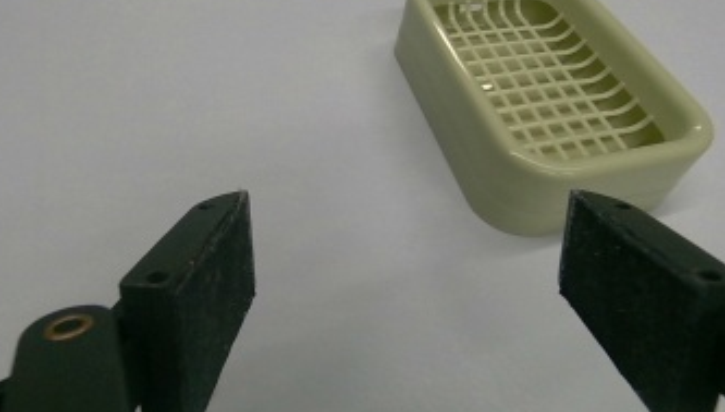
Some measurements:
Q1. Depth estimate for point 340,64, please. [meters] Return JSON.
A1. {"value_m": 0.220}

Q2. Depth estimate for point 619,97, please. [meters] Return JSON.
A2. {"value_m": 0.193}

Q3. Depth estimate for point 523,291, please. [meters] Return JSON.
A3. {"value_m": 0.159}

